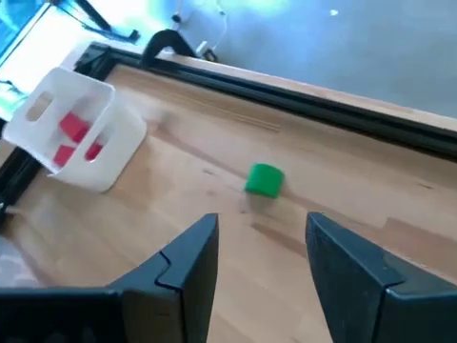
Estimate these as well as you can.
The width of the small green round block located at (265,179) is 4 centimetres.
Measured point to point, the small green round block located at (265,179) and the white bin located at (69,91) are 39 centimetres apart.
